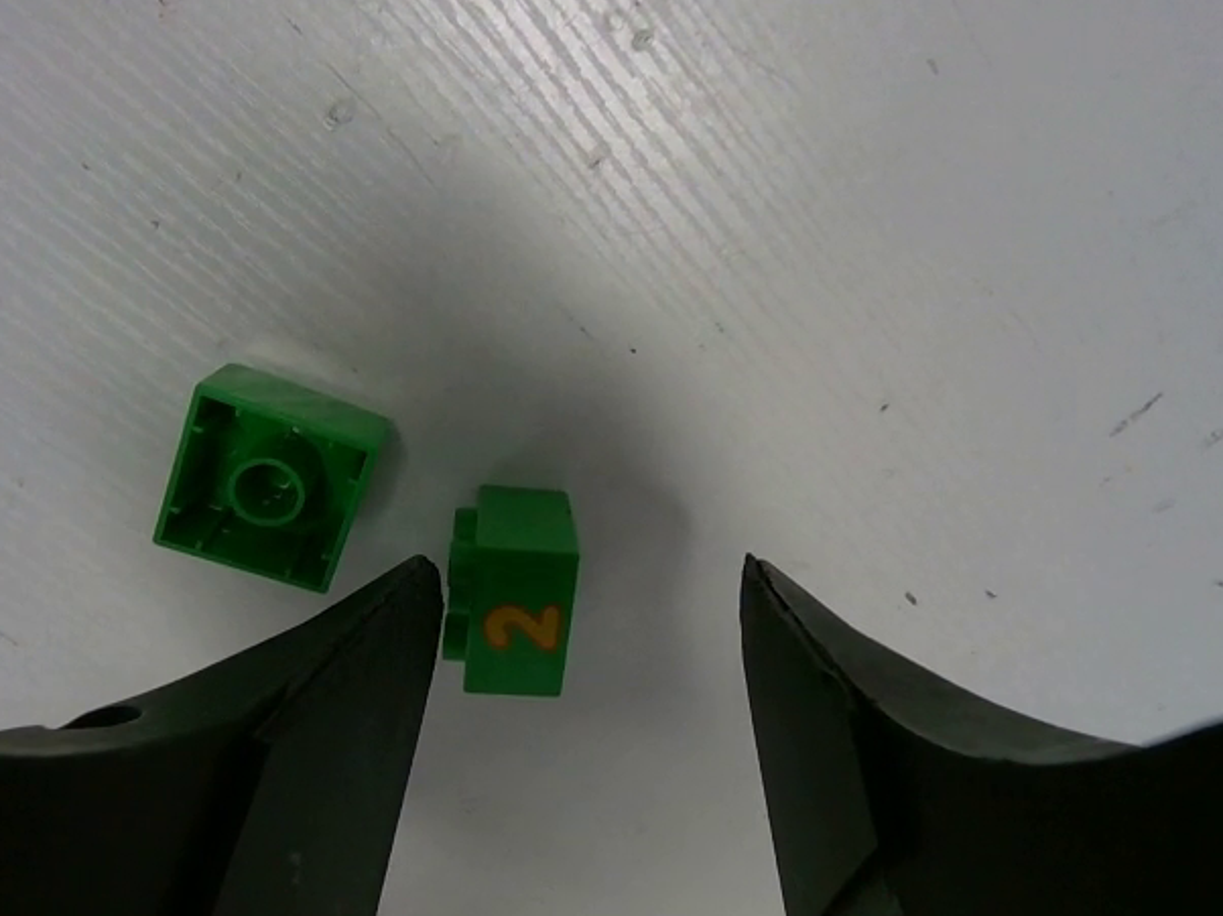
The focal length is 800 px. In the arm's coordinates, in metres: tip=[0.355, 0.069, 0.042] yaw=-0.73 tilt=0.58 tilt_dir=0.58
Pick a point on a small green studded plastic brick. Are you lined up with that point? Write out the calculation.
Small green studded plastic brick: pixel (277, 455)
Where the gripper would land: (588, 575)
Error right in the image ≈ -0.055 m
Error up in the image ≈ 0.024 m
Image right, in the arm's axes = (cos(yaw), sin(yaw)) = (cos(-0.73), sin(-0.73)) = (0.745, -0.667)
Image up, in the arm's axes = (-sin(yaw), cos(yaw)) = (0.667, 0.745)
Move = error right · image right + error up · image up = -0.055 · (0.745, -0.667) + 0.024 · (0.667, 0.745) = (-0.025, 0.055) m
New position = tip + move = (0.355, 0.069) + (-0.025, 0.055) = (0.330, 0.124) m
Length of the move = √((-0.025)² + 0.055²) = 0.060 m
Lined up (within 0.02 m)? 0.060 ≥ 0.02, so no
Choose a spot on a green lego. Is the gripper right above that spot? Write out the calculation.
Green lego: pixel (515, 557)
Where the gripper would land: (588, 575)
Error right in the image ≈ -0.013 m
Error up in the image ≈ 0.006 m
Image right, in the arm's axes = (cos(yaw), sin(yaw)) = (cos(-0.73), sin(-0.73)) = (0.745, -0.667)
Image up, in the arm's axes = (-sin(yaw), cos(yaw)) = (0.667, 0.745)
Move = error right · image right + error up · image up = -0.013 · (0.745, -0.667) + 0.006 · (0.667, 0.745) = (-0.006, 0.013) m
New position = tip + move = (0.355, 0.069) + (-0.006, 0.013) = (0.349, 0.082) m
Length of the move = √((-0.006)² + 0.013²) = 0.014 m
Lined up (within 0.02 m)? 0.014 < 0.02, so yes
